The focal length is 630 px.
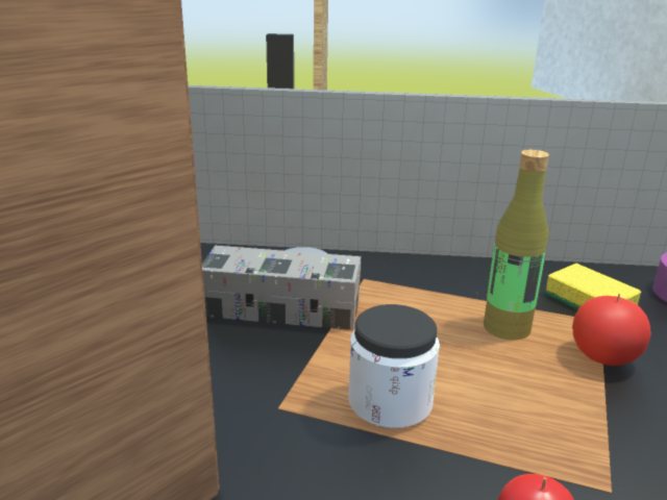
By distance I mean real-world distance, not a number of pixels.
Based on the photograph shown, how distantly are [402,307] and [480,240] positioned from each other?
2.094ft

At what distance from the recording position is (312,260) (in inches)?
32.12

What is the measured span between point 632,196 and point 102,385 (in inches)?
41.91

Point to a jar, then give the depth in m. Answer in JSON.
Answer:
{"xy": [393, 366], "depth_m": 0.593}

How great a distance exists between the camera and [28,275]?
36.3 centimetres

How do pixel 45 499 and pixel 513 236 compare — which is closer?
pixel 45 499

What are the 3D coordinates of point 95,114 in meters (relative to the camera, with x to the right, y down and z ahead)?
(-0.138, -0.079, 0.362)

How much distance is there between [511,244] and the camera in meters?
0.73

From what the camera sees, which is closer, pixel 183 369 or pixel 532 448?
pixel 183 369

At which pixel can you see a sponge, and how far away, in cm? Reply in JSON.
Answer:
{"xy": [586, 286], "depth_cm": 84.8}

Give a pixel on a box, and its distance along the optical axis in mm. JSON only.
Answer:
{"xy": [281, 286], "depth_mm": 782}

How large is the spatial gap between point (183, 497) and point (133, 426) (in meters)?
0.10

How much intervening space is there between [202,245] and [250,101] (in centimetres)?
31.1

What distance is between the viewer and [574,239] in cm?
123.0

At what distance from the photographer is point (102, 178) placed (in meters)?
0.38

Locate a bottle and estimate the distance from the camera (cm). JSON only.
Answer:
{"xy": [519, 253], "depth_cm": 73.2}

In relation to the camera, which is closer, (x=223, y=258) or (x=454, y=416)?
(x=454, y=416)

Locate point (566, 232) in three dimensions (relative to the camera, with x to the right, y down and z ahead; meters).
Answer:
(0.455, -0.034, 1.226)

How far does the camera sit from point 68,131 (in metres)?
0.35

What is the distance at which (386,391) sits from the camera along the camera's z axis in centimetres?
60.6

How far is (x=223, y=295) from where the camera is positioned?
2.620 feet
